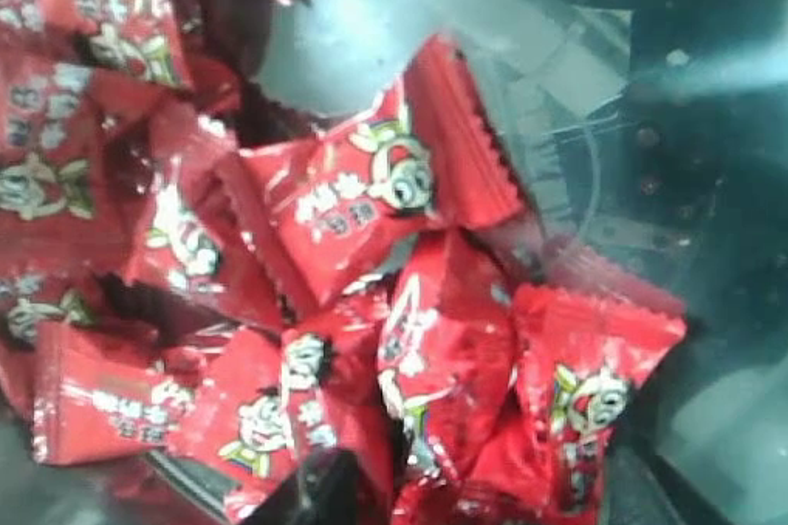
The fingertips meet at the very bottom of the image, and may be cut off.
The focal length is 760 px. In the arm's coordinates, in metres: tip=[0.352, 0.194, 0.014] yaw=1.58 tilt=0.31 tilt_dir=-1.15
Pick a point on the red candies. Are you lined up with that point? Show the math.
Red candies: pixel (417, 347)
Where the gripper would land: (487, 499)
Offset right in the picture ≈ -0.013 m
Offset up in the picture ≈ 0.024 m
Picture right, in the arm's axes = (cos(yaw), sin(yaw)) = (cos(1.58), sin(1.58)) = (-0.009, 1.000)
Picture up, in the arm's axes = (-sin(yaw), cos(yaw)) = (-1.000, -0.009)
Move = offset right × picture right + offset up × picture up = -0.013 × (-0.009, 1.000) + 0.024 × (-1.000, -0.009) = (-0.024, -0.013) m
Goal = tip + move = (0.352, 0.194) + (-0.024, -0.013) = (0.328, 0.181) m
Length of the move = √((-0.024)² + (-0.013)²) = 0.027 m
Lined up (within 0.02 m)? 0.027 ≥ 0.02, so no
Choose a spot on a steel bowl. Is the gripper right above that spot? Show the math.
Steel bowl: pixel (771, 418)
Where the gripper would land: (487, 499)
Offset right in the picture ≈ 0.042 m
Offset up in the picture ≈ 0.008 m
Picture right, in the arm's axes = (cos(yaw), sin(yaw)) = (cos(1.58), sin(1.58)) = (-0.009, 1.000)
Picture up, in the arm's axes = (-sin(yaw), cos(yaw)) = (-1.000, -0.009)
Move = offset right × picture right + offset up × picture up = 0.042 × (-0.009, 1.000) + 0.008 × (-1.000, -0.009) = (-0.008, 0.042) m
Goal = tip + move = (0.352, 0.194) + (-0.008, 0.042) = (0.344, 0.236) m
Length of the move = √((-0.008)² + 0.042²) = 0.043 m
Lined up (within 0.02 m)? 0.043 ≥ 0.02, so no
